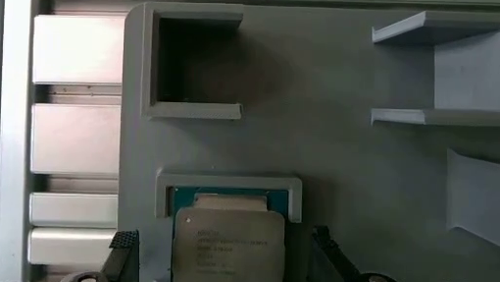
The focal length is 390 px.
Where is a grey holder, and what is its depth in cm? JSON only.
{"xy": [469, 46], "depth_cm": 14.6}
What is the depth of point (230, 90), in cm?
16.7
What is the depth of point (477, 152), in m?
0.17
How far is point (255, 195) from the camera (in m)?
0.15
